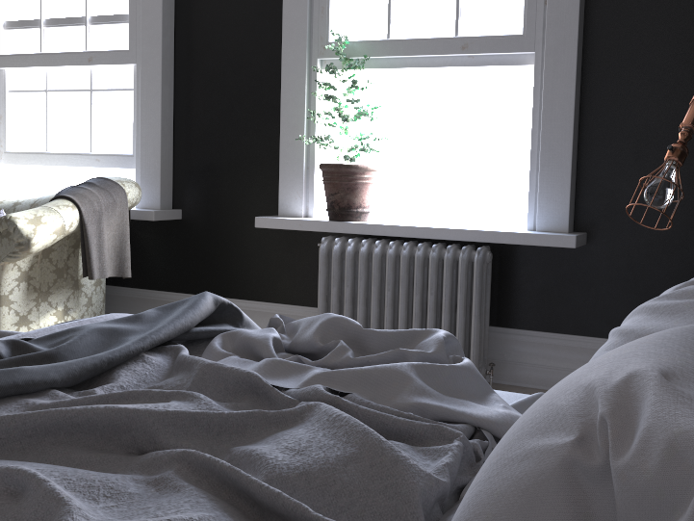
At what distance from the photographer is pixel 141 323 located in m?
2.50

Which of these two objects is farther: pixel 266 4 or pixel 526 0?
pixel 266 4

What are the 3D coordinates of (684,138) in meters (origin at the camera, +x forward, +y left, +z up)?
(3.21, -1.29, 0.47)

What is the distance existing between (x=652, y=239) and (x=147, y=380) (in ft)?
10.6

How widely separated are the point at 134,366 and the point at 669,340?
4.73 ft

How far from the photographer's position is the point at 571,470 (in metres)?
1.02

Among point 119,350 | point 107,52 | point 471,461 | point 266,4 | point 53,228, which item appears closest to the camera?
point 471,461

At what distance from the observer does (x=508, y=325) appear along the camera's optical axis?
4.98m

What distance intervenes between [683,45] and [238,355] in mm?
3237

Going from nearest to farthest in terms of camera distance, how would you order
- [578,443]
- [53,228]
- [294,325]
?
[578,443], [294,325], [53,228]

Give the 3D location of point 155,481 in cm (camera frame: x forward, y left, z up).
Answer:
(149, 33, -38)

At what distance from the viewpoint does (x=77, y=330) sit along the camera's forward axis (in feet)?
7.79

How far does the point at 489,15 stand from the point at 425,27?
0.39 m

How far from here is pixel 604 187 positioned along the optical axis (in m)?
4.67

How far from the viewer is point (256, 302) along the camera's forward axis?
5.73 meters

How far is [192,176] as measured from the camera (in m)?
5.88

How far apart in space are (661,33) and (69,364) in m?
3.66

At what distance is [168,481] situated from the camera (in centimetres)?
147

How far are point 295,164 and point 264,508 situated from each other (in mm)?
4099

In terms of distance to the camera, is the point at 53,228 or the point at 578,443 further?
the point at 53,228

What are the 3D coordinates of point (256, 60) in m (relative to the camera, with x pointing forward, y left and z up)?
(5.58, 0.59, 1.31)

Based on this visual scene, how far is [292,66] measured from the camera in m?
5.31
